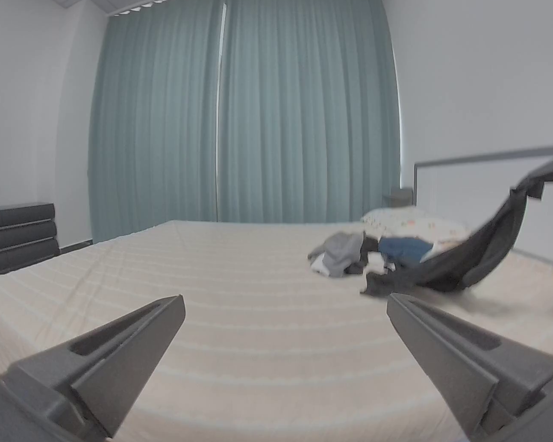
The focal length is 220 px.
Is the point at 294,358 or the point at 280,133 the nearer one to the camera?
the point at 294,358

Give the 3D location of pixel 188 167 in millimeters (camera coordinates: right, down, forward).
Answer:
(-831, -490, 1954)

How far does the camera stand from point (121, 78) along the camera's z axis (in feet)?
6.009

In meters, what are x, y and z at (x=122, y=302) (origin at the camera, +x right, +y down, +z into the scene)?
(-0.417, 0.232, 0.526)

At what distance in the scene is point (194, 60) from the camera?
1756 mm

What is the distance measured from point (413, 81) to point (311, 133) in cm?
98.7

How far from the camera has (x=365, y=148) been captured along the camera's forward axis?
1.834 m

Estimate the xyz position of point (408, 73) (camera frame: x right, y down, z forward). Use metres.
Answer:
(1.128, -1.222, 1.429)

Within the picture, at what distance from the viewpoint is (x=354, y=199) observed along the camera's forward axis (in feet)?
6.316

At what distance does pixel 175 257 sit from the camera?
0.903 metres

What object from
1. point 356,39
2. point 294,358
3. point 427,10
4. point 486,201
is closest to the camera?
point 294,358

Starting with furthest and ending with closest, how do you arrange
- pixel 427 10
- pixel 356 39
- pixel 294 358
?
pixel 356 39
pixel 427 10
pixel 294 358

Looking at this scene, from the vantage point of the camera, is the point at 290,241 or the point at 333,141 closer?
the point at 290,241

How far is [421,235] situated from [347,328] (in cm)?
78.7

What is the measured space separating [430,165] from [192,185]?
1989mm

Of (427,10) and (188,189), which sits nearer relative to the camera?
(427,10)

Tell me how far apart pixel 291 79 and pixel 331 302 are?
6.226 ft

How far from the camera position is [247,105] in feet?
5.958

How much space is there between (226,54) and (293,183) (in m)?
1.413

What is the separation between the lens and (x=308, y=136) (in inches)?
72.21

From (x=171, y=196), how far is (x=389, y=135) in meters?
2.142

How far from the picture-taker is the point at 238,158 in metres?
1.913

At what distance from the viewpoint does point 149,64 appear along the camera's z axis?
178.7 cm
